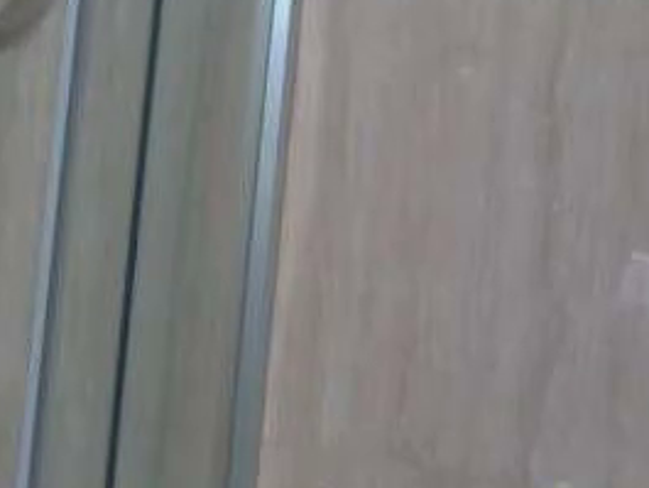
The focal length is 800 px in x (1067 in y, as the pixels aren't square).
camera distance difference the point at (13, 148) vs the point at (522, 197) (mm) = 143
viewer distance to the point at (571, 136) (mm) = 908
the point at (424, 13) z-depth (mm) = 958
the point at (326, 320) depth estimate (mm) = 938
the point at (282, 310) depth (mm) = 952
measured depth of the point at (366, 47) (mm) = 966
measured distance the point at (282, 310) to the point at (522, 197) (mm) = 295
